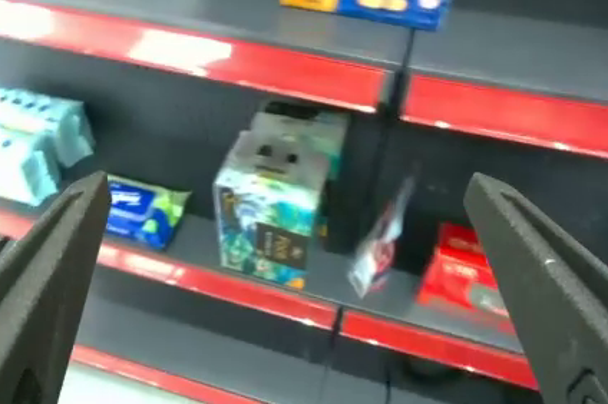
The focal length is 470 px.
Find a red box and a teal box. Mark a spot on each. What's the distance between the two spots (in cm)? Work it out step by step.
Red box: at (459, 288), depth: about 65.7 cm
Teal box: at (271, 178), depth: about 60.8 cm
Offset in the image plane: about 30.3 cm
Depth offset = 65.7 - 60.8 = 4.9 cm
Straight-line distance = sqrt(offset in the image plane^2 + depth offset^2) = sqrt(30.3^2 + 4.9^2) = 30.7 cm
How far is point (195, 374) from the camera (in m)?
0.99
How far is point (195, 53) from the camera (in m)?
0.46
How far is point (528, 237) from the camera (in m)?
0.10
